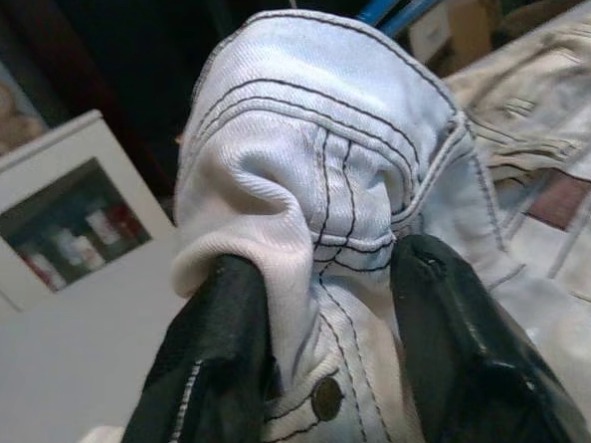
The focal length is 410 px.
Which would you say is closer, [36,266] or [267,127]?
[267,127]

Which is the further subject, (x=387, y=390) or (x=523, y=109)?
(x=523, y=109)

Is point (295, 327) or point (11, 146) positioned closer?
point (295, 327)

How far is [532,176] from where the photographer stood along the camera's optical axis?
25.4 centimetres

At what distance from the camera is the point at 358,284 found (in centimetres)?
10.2

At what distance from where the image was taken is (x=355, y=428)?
0.082 m

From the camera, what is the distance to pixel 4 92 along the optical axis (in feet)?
3.334

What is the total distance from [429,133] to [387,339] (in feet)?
0.188

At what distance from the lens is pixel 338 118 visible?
9.7 centimetres

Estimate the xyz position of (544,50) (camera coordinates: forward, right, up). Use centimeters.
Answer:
(29.8, 18.6, 12.8)

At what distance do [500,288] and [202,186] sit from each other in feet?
0.323

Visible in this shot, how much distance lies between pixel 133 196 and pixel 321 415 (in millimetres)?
988

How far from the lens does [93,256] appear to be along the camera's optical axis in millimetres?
969

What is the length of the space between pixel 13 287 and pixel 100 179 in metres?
0.285

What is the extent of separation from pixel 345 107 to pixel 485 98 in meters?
0.252

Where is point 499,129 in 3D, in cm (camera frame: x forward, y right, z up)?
(27.7, 14.1, 6.3)

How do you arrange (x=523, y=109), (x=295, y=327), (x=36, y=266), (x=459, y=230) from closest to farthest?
1. (x=295, y=327)
2. (x=459, y=230)
3. (x=523, y=109)
4. (x=36, y=266)

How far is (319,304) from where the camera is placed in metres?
0.092

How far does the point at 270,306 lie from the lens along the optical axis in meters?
0.075

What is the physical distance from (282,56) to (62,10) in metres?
1.018

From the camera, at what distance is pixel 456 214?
130mm

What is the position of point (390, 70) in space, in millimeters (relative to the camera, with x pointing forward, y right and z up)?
(109, 26, 41)

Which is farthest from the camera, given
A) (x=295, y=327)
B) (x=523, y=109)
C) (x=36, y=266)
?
(x=36, y=266)
